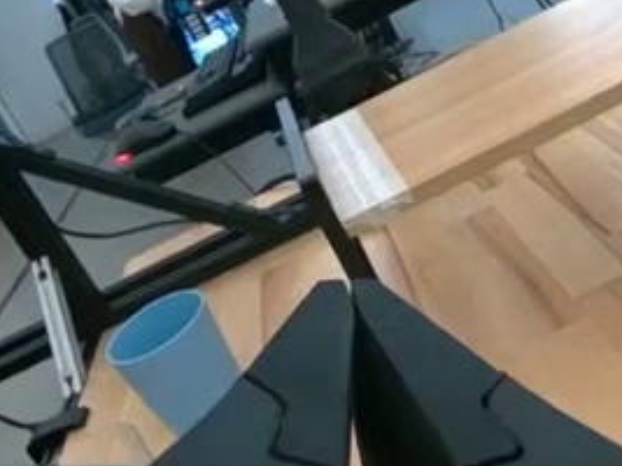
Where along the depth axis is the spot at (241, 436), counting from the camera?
6.4 cm.

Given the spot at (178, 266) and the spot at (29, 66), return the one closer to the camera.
The spot at (178, 266).

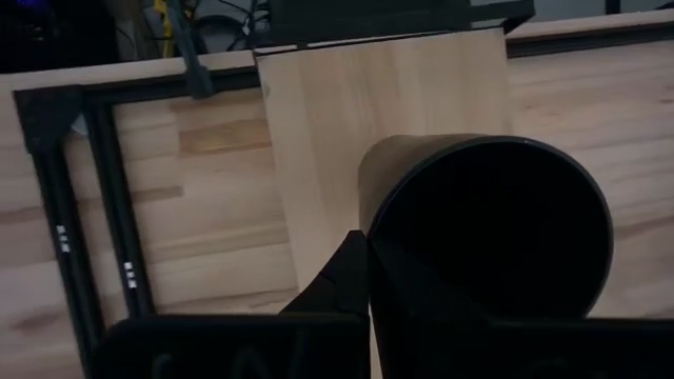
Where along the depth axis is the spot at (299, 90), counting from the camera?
24.0 cm.

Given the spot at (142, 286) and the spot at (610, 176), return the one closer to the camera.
The spot at (142, 286).

